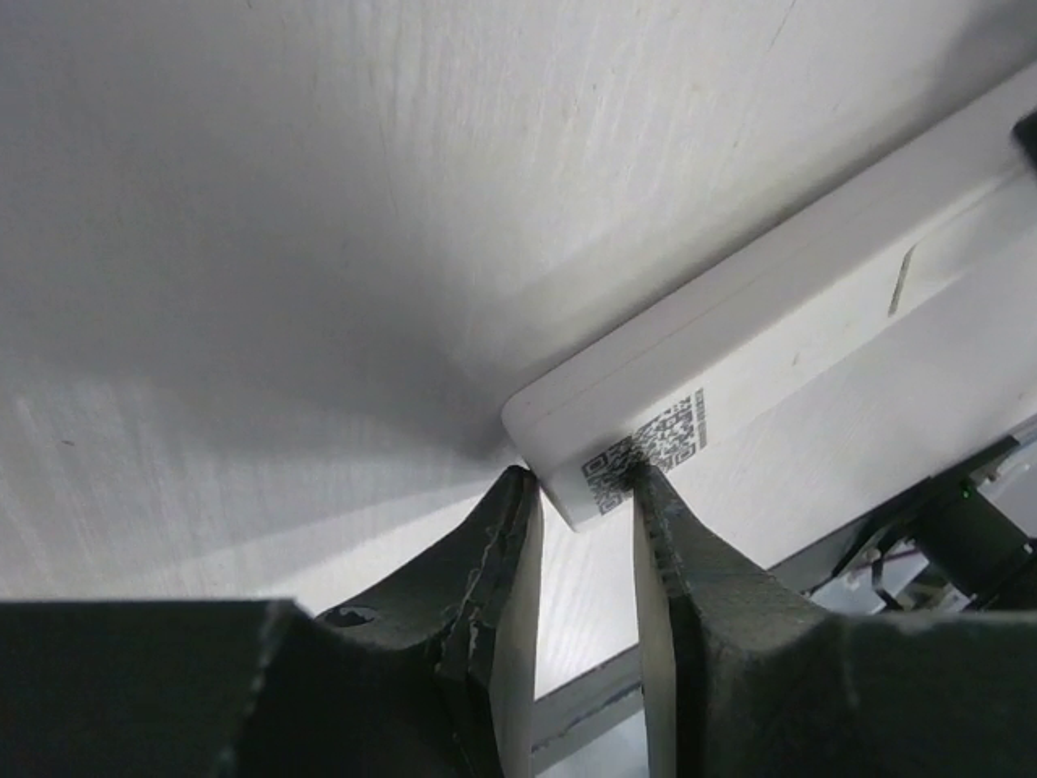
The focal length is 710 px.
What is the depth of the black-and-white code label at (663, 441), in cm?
14.2
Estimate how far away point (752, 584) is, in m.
0.085
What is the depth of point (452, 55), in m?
0.081
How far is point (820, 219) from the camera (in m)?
0.138
